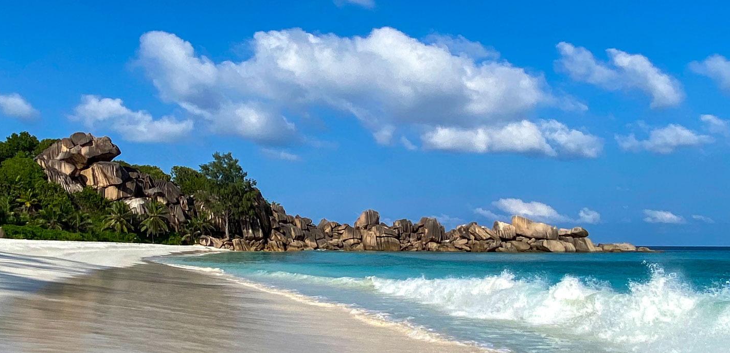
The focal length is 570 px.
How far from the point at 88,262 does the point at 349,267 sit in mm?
15877

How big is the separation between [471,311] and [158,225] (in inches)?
2718

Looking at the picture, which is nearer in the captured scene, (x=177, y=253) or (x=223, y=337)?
(x=223, y=337)

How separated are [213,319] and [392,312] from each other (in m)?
4.54

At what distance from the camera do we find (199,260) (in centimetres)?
4237

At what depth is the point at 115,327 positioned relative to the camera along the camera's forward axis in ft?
25.0

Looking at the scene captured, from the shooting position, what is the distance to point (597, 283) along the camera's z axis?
75.7ft

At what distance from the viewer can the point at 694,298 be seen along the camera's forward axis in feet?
39.2

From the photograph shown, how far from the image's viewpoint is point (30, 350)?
5.25 m

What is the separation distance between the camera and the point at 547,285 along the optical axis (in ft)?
64.0

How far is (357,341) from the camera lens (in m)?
8.44

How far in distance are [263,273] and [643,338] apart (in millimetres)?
21034

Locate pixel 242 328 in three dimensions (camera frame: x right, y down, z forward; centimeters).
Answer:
(-193, 240, 878)

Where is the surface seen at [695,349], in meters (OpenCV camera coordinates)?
(4.59, 2.42, 8.20)

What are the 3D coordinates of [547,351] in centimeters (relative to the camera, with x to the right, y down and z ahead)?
(258, 249, 819)

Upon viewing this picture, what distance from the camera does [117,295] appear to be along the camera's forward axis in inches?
496

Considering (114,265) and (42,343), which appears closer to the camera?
(42,343)

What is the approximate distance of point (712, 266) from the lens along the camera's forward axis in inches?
1686

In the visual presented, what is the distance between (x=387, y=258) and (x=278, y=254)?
47.1ft

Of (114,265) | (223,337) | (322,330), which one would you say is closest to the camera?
(223,337)

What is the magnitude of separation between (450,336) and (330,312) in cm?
367

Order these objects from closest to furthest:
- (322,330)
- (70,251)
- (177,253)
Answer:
(322,330) < (70,251) < (177,253)
